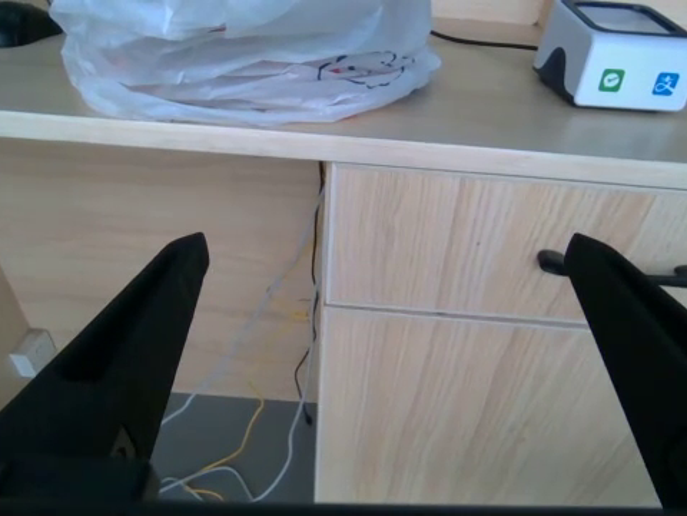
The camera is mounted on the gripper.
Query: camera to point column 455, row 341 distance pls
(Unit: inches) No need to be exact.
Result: approx. 17 in
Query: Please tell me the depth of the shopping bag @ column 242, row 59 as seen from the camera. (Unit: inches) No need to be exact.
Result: approx. 11 in
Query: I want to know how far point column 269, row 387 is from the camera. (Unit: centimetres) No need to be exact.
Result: approx. 117 cm
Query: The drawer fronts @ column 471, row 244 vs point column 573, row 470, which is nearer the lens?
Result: the drawer fronts @ column 471, row 244
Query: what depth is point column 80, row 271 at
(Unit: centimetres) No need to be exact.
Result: approx. 102 cm
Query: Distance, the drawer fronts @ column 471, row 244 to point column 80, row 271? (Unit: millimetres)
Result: approx. 945 mm
